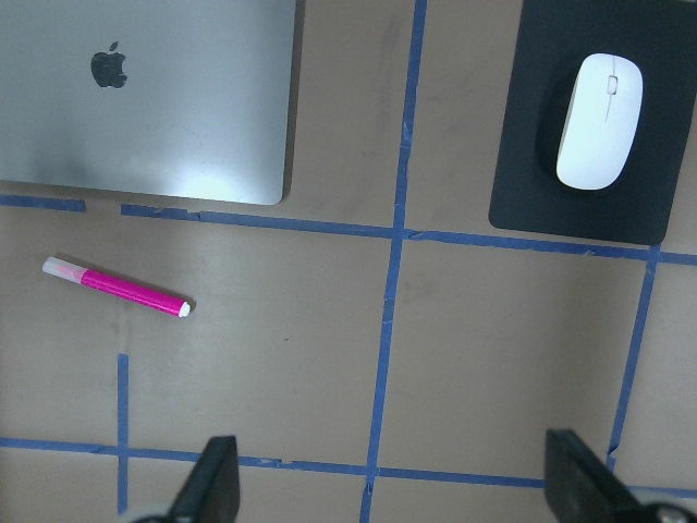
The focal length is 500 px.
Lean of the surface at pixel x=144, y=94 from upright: 89 deg
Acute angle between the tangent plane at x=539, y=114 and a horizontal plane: 0 deg
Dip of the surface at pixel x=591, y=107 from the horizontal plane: 4 deg
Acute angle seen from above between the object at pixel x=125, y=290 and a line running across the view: 19 deg
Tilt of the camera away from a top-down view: 11 deg
